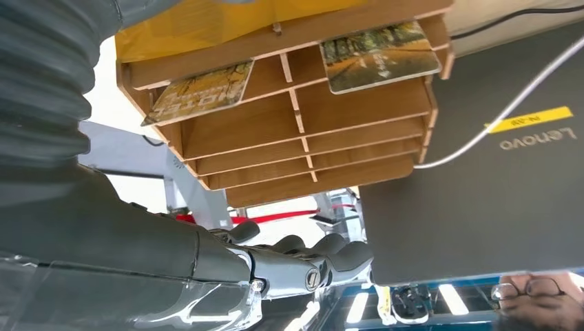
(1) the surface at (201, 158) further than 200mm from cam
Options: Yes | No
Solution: Yes
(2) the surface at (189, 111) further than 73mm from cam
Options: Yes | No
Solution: Yes
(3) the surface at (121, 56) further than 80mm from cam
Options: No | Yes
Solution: Yes
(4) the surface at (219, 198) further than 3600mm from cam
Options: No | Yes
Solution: No
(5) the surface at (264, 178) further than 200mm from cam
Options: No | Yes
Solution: Yes
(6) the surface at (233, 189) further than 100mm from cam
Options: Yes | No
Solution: Yes
